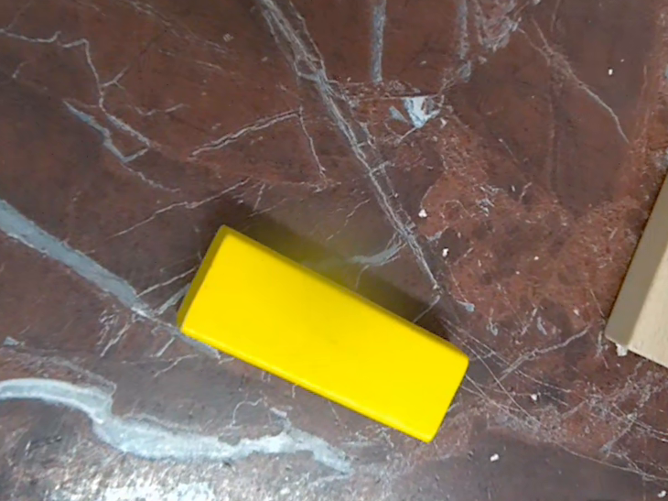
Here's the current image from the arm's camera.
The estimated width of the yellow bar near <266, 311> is 1.2 in.
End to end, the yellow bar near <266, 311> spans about 3.6 in.
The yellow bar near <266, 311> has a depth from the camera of 7.1 in.
